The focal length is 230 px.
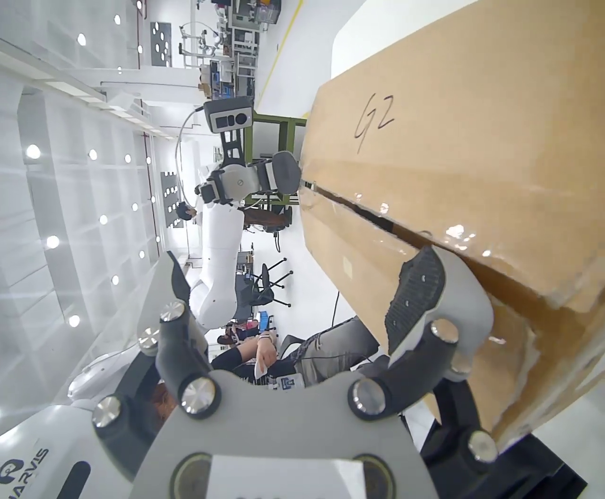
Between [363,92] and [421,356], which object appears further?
[363,92]

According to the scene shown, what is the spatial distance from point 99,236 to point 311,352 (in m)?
5.599

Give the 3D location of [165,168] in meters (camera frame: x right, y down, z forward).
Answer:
(-3.582, -2.089, 6.197)

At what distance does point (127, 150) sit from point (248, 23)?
4.122 metres

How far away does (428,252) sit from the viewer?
9.0cm

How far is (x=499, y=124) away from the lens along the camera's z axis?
0.278 feet

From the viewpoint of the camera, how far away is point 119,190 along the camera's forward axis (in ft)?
17.089

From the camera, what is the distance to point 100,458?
279mm

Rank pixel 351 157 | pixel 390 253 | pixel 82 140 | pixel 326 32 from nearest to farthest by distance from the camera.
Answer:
pixel 390 253 → pixel 351 157 → pixel 326 32 → pixel 82 140

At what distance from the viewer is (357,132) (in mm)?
198

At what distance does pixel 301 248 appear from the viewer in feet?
9.758

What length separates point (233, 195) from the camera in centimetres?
33.8

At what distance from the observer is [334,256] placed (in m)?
0.275

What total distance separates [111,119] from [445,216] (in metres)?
7.056

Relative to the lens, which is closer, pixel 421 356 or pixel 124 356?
pixel 421 356

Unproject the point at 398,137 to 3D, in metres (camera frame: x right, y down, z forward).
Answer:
(0.070, -0.071, 0.147)

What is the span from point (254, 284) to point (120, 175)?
14.336ft

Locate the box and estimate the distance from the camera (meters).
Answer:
[449,165], 0.109 meters
